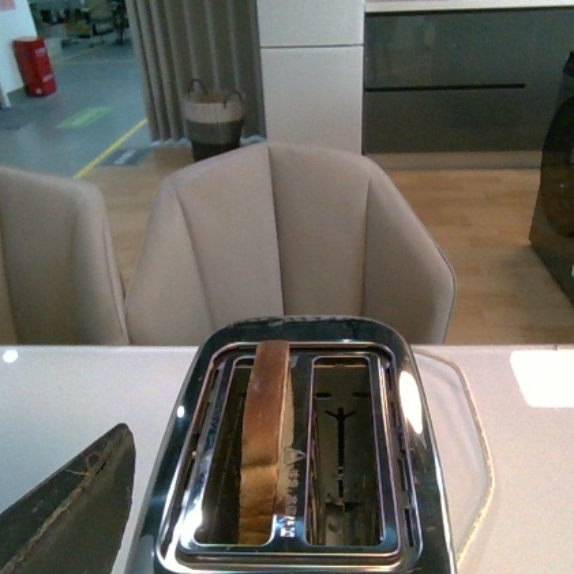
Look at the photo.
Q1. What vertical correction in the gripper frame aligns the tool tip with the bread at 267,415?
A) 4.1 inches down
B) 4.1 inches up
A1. A

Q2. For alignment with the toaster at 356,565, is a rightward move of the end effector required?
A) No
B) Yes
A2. B

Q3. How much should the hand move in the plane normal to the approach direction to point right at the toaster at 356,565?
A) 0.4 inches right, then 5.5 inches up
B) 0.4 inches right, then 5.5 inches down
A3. B

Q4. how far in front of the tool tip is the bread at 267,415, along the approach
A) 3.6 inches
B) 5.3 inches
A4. B

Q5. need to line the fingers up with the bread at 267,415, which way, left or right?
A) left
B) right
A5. A

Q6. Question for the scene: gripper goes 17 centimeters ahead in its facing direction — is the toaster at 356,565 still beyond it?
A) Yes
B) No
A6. B

